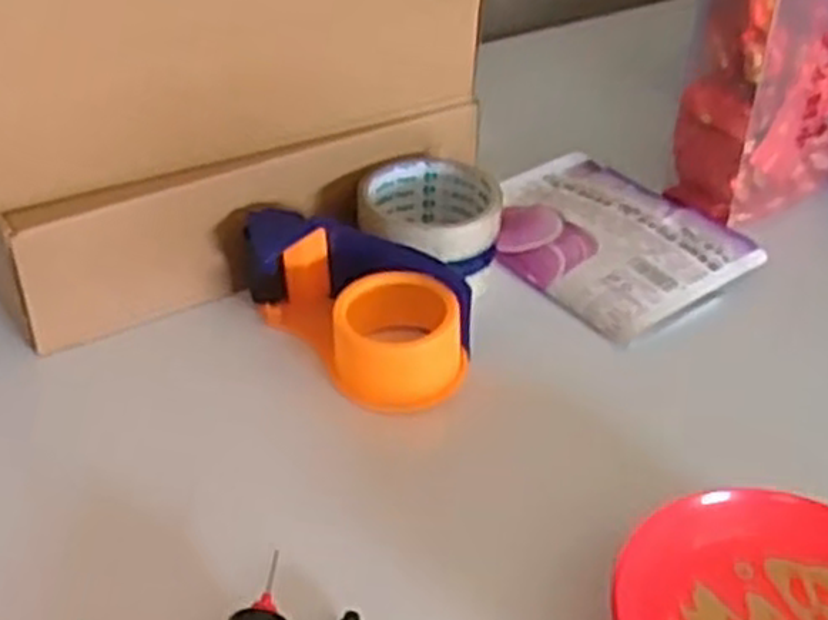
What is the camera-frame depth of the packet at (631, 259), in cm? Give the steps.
Edge pixels: (502, 182), (718, 291)
Actual span across the line of sight ≈ 16.3 cm
Span in pixels = √((718 - 502)² + (291 - 182)²) = 242 px
Focal length ≈ 1030 px
Depth = focal length × actual span / span in pixels = 1030 × 16.3 / 242 = 69.4 cm
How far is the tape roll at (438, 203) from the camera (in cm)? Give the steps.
Edge pixels: (356, 209), (502, 209)
Actual span across the line of sight ≈ 9.2 cm
Span in pixels = 502 - 356 = 146 px
Depth = focal length × actual span / span in pixels = 1030 × 9.2 / 146 = 64.9 cm
